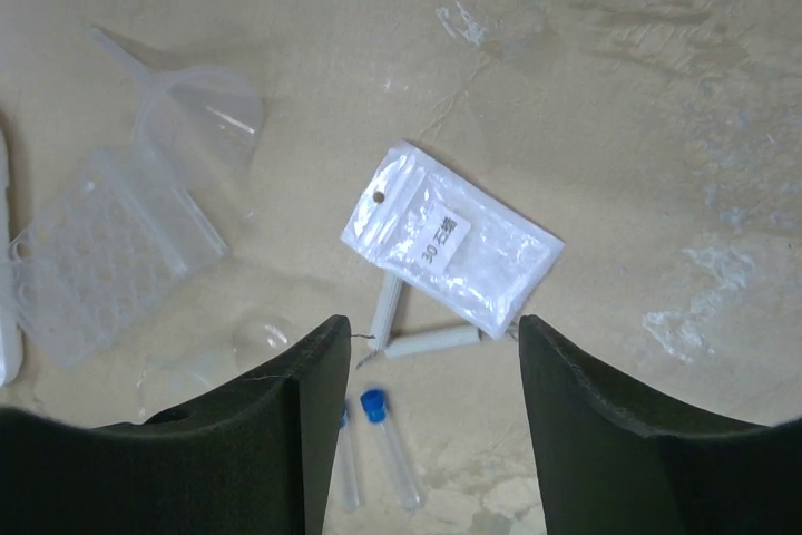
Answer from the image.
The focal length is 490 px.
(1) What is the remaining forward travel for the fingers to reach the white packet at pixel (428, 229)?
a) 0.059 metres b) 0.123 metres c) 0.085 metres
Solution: c
